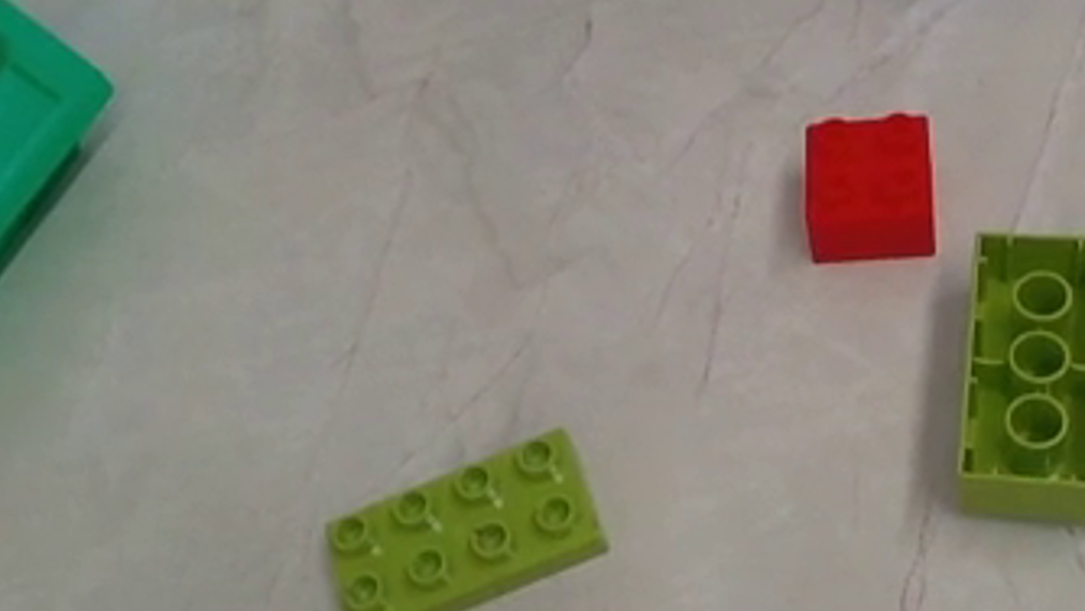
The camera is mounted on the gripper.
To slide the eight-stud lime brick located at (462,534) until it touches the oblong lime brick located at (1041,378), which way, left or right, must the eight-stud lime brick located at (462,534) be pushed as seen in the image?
Right.

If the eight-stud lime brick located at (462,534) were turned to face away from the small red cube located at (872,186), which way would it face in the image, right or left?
Left.

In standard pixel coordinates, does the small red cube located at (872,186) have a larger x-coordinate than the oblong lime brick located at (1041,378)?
No.

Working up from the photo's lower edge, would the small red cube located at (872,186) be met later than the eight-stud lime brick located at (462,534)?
Yes.

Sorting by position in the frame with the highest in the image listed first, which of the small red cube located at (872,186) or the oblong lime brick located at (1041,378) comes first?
The small red cube.

